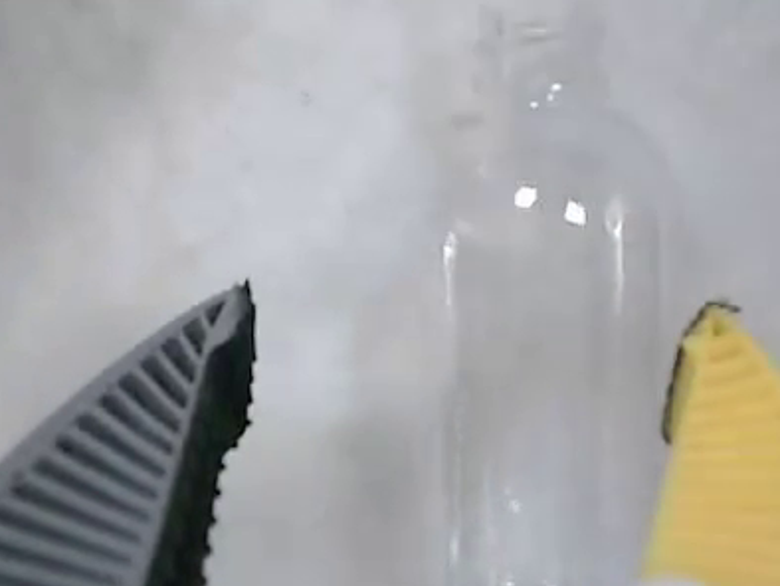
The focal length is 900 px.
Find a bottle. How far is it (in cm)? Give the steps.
Pixel: (555, 238)
Edge pixels: (455, 337), (661, 335)
Span in pixels = √((661 − 455)² + (337 − 335)²) = 206 px
Actual span ≈ 3.5 cm
Distance = focal length × actual span / span in pixels = 900 × 3.5 / 206 = 15.3 cm
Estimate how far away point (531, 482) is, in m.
0.167
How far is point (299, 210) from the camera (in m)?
0.161
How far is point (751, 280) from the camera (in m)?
0.153
